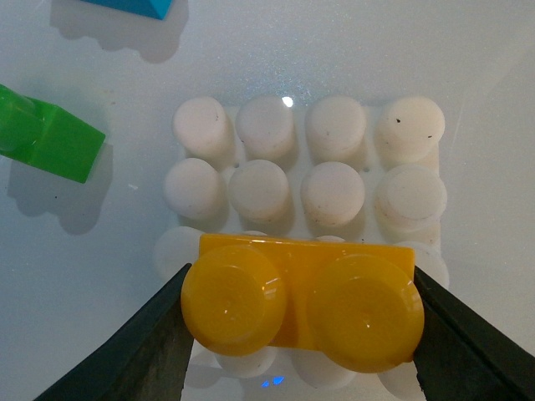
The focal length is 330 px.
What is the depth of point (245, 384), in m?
0.155
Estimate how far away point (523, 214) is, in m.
0.151
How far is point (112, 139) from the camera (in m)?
0.193
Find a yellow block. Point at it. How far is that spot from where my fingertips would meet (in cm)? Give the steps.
Where the fingertips would meet: pixel (295, 274), depth ≈ 10.2 cm
Yellow block: pixel (343, 300), depth ≈ 7.5 cm
Forward = object depth − fingertip depth = 7.5 − 10.2 = -2.7 cm
Right of the fingertips ≈ 0.8 cm
Down from the fingertips ≈ 0.0 cm
Distance = √(forward² + right² + down²) = √((-2.7)² + 0.8² + 0.0²) = 2.8 cm
